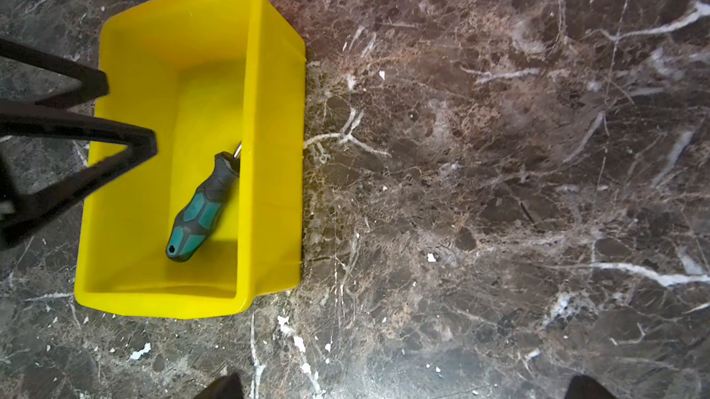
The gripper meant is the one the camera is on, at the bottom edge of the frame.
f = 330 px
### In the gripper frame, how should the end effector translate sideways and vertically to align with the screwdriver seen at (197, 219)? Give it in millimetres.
You'd move 182 mm left and 53 mm down.

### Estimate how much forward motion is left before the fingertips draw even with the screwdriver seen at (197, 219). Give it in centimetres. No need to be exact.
The screwdriver seen at (197, 219): 19 cm.

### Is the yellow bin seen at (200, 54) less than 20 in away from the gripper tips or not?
yes

